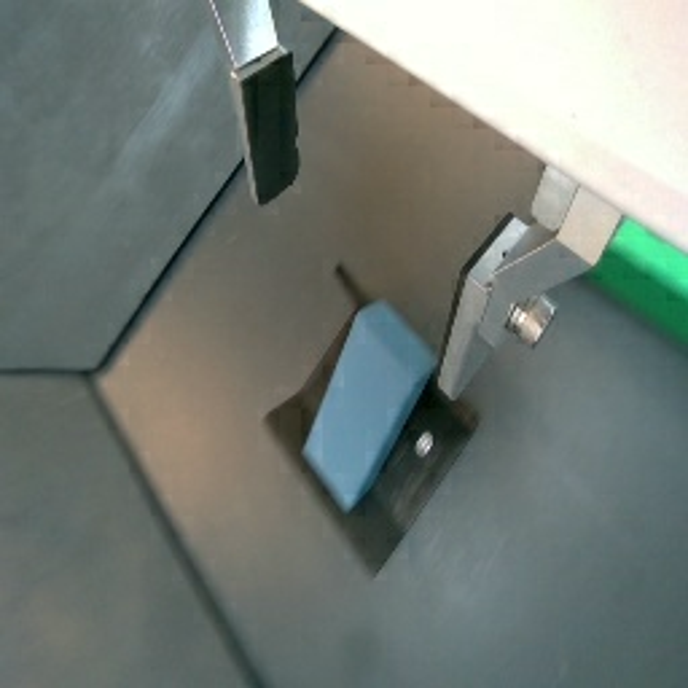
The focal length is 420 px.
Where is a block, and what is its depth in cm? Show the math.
Pixel: (382, 369)
Edges: (329, 388), (402, 424)
Size in pixels = √((402 - 329)² + (424 - 388)²) = 81 px
Physical size ≈ 5.2 cm
Distance from the camera = focal length × physical size / size in pixels = 420 × 5.2 / 81 = 27.0 cm
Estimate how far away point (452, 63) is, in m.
0.077
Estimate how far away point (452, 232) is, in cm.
34.7
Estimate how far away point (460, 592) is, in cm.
30.0
